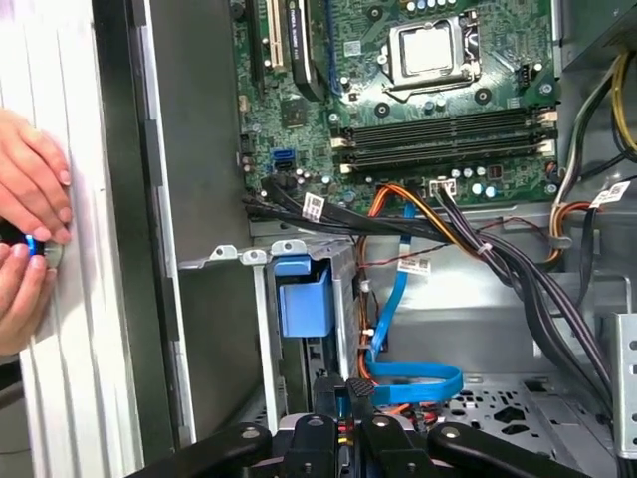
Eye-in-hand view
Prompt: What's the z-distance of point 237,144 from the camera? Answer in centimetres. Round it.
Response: 33

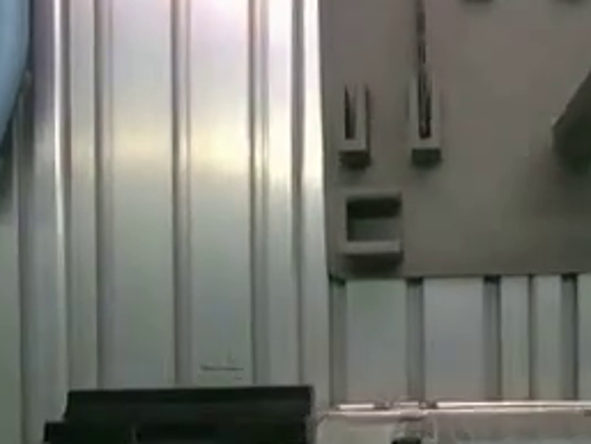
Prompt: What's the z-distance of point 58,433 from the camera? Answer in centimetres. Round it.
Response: 32

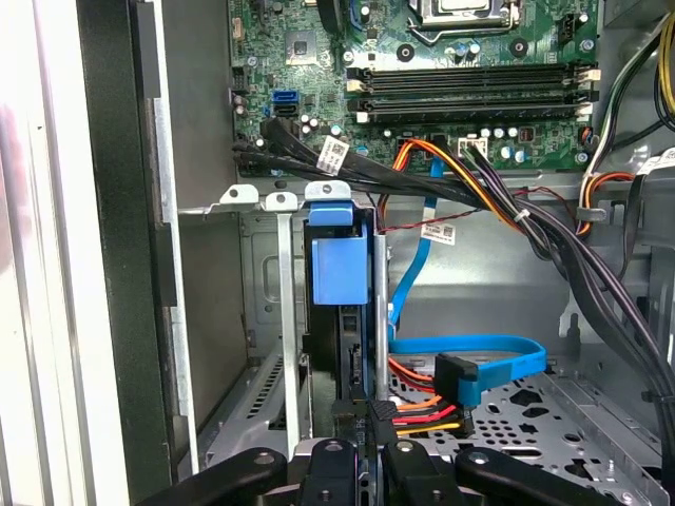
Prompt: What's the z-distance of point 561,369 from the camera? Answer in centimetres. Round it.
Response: 32

